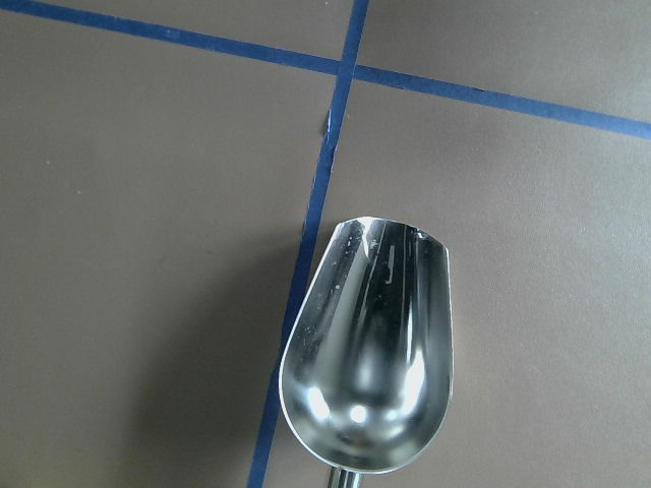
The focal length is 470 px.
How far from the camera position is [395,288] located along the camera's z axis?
0.939ft

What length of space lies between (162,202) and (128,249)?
0.04 meters

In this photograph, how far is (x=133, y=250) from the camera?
31.1cm

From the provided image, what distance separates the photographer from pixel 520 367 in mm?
303

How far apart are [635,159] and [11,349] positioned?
42.8cm

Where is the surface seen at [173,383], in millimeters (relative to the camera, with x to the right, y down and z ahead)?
(-100, 92, 307)

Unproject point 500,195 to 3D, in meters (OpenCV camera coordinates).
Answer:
(0.113, -0.030, 0.306)

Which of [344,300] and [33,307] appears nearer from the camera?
[344,300]

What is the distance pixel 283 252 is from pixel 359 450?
12.8 centimetres

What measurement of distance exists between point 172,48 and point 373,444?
28.2cm

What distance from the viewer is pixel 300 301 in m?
0.31

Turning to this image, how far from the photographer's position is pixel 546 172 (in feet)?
1.00

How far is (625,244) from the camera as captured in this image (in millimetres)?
303

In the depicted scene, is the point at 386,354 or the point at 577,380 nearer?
the point at 386,354

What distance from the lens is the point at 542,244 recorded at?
304 mm

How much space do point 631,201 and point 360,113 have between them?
185mm

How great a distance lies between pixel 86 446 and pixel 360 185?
9.75 inches

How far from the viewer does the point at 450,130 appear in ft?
1.01

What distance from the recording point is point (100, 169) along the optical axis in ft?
1.03

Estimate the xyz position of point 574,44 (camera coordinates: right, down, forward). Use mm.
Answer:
(162, -130, 308)

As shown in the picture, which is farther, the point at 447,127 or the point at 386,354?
the point at 447,127
